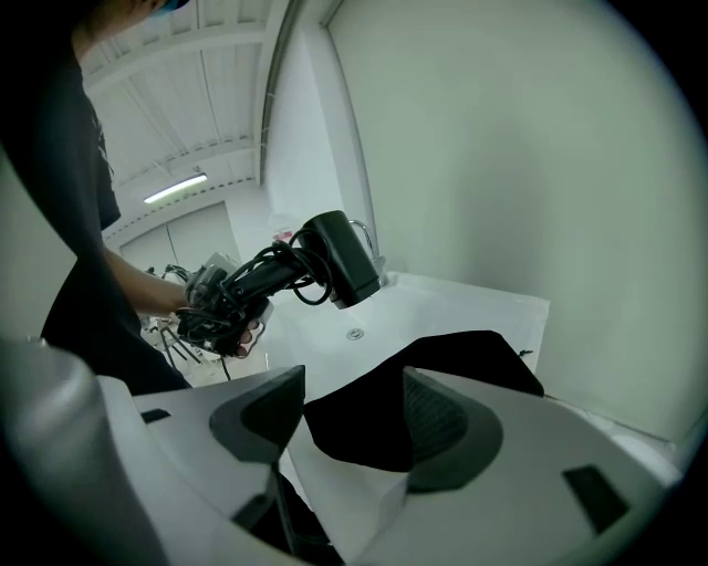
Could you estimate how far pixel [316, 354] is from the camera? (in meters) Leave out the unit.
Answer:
0.543
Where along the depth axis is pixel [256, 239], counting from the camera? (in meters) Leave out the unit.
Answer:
3.808
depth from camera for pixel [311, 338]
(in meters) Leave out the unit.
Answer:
0.626
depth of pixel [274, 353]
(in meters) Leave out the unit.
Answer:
0.359
